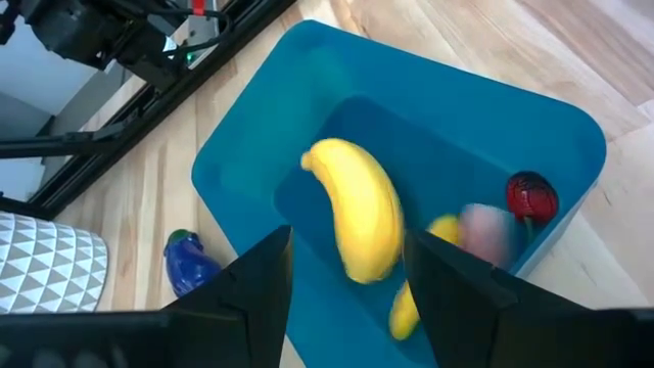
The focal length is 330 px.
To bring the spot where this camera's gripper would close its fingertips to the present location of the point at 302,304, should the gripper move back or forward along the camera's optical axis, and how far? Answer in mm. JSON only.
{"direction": "forward", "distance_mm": 52}

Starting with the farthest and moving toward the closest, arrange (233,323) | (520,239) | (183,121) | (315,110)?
(183,121), (315,110), (520,239), (233,323)

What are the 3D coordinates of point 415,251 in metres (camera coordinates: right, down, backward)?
(0.026, 0.020, -0.095)

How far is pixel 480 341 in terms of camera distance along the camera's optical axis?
0.06 m

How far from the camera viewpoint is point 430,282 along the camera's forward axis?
0.281ft

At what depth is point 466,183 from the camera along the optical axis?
18.1 centimetres

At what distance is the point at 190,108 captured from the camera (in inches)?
15.73

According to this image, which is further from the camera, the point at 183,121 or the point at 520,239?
the point at 183,121

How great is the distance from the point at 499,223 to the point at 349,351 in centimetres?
8.9

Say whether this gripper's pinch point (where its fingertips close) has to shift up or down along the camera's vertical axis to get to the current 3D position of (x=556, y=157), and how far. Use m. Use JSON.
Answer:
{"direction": "up", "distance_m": 0.028}

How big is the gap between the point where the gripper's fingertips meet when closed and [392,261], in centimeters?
7.3

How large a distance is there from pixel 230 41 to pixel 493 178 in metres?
0.32

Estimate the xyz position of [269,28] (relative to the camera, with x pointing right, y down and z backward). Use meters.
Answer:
(-0.061, -0.168, -0.363)

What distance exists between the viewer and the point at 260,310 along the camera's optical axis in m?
0.07

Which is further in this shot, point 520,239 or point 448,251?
point 520,239

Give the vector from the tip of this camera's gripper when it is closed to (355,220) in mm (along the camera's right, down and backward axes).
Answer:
(5, 1, -66)

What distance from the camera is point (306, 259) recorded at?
8.50 inches

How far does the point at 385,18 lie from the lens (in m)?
0.26

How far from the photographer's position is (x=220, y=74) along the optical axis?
15.28 inches

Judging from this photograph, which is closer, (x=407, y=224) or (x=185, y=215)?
(x=407, y=224)

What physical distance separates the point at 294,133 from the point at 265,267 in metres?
0.18

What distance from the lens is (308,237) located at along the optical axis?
9.01 inches

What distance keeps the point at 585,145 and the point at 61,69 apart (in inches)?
171.68

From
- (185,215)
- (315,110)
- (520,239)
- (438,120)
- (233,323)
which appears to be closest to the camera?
(233,323)

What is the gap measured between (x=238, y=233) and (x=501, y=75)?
175mm

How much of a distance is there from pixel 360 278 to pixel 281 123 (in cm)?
12.5

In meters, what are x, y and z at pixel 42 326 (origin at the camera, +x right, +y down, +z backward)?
(-0.029, 0.015, -0.034)
